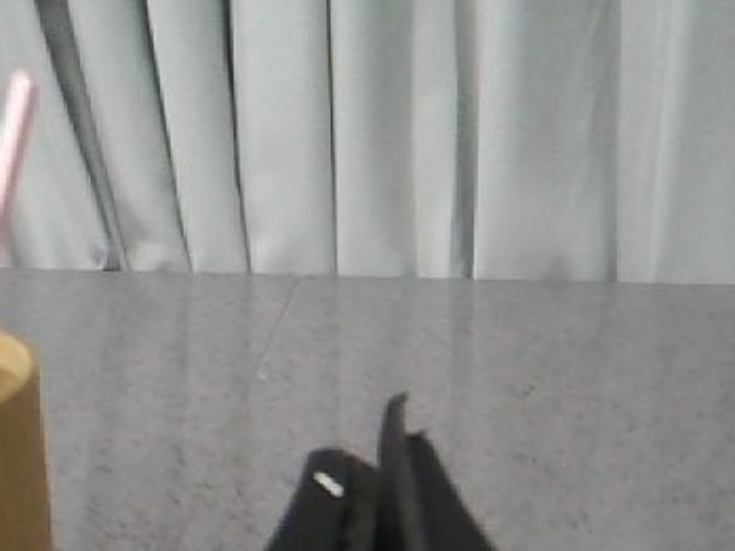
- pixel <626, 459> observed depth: 21.4 in
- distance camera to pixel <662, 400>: 24.0 in
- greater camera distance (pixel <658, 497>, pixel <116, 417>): pixel <116, 417>
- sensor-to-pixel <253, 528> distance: 18.8 in
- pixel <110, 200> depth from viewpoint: 32.5 in
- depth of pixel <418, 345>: 27.2 in
